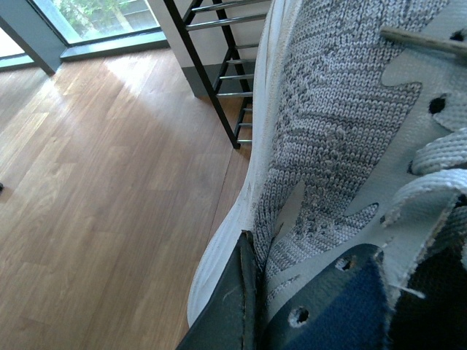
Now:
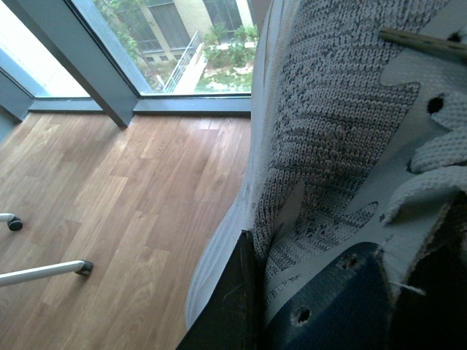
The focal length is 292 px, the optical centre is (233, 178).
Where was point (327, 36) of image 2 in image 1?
moved
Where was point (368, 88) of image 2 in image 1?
moved
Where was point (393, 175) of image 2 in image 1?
on the gripper
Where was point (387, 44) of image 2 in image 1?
on the gripper
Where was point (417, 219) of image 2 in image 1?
on the gripper
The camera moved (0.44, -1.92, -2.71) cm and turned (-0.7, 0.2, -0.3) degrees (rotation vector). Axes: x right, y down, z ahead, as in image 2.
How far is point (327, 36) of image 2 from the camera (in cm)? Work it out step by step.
Match in image 1: it moved, so can't triangulate
Estimated depth ≈ 8.3 cm
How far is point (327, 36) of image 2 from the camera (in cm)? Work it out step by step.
Match in image 1: it moved, so can't triangulate
Estimated depth ≈ 8.4 cm
